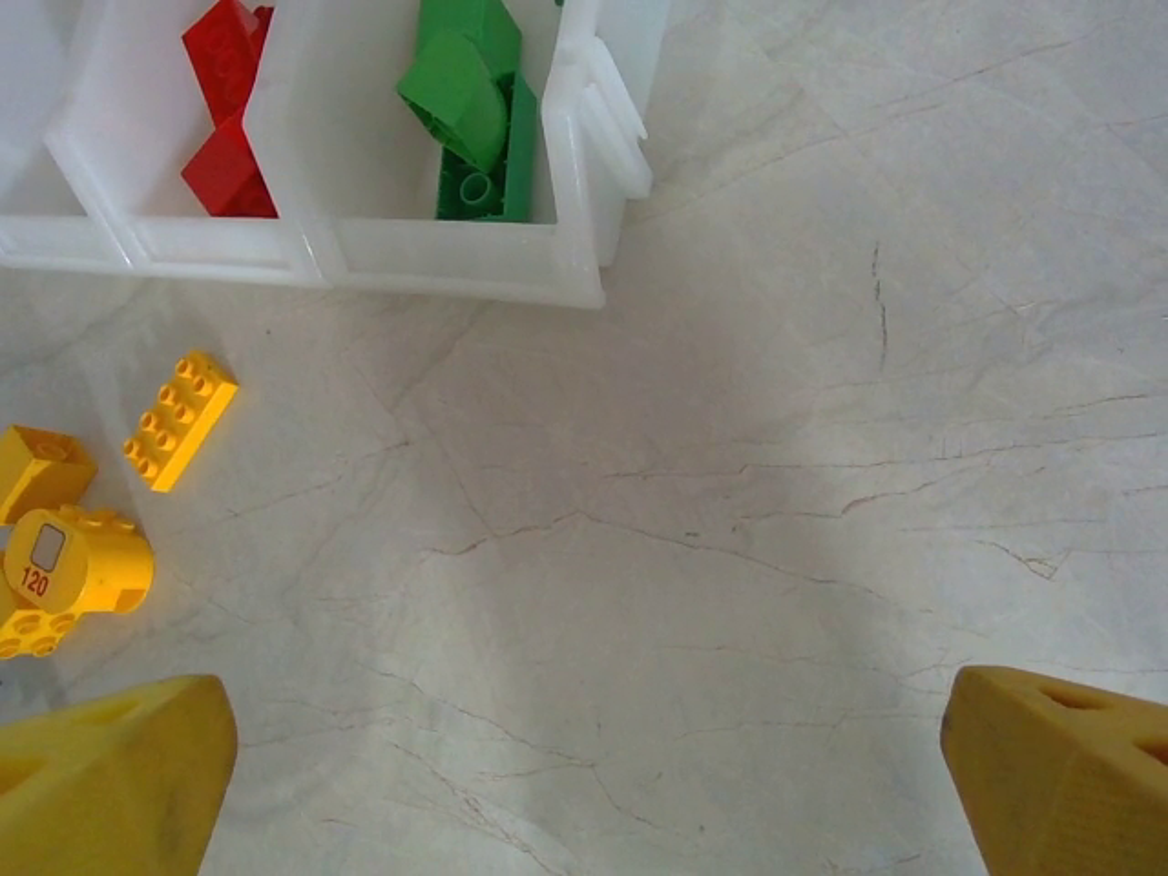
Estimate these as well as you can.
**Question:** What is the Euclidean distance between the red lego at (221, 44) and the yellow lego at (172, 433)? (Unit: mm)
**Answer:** 178 mm

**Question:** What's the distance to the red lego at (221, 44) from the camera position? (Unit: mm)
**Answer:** 317 mm

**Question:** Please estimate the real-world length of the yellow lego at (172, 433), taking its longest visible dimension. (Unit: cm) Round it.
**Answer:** 6 cm

